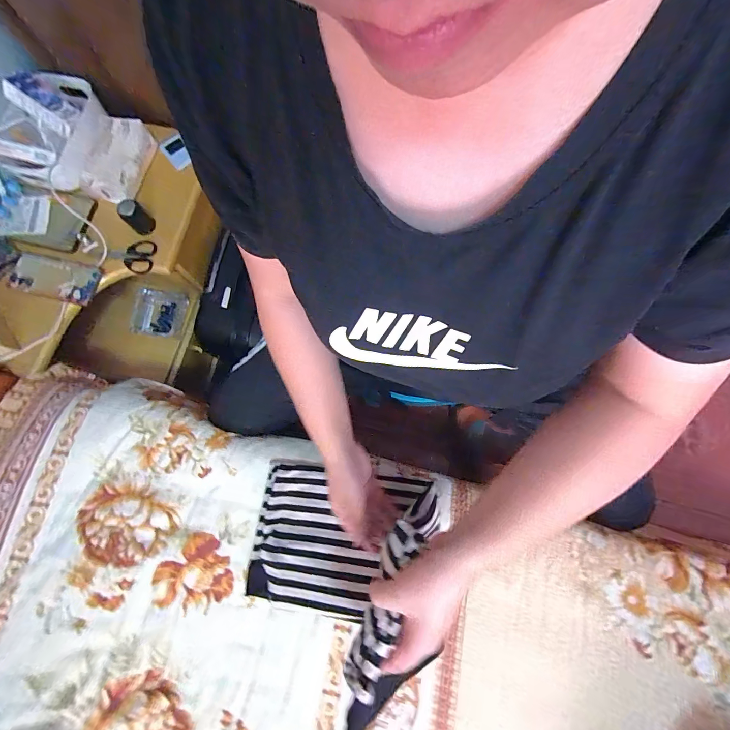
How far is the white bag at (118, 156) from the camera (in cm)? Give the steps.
Edges: (139, 120), (102, 200)
True size ≈ 16.5 cm
Apparent size = √((139 - 102)² + (200 - 120)²) = 88 px
Focal length ≈ 360 px
Distance = focal length × true size / apparent size = 360 × 16.5 / 88 = 67.5 cm
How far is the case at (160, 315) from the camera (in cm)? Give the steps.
Edges: (133, 308), (187, 317)
True size ≈ 12.1 cm
Apparent size = √((187 - 133)² + (317 - 308)²) = 55 px
Distance = focal length × true size / apparent size = 360 × 12.1 / 55 = 79.2 cm
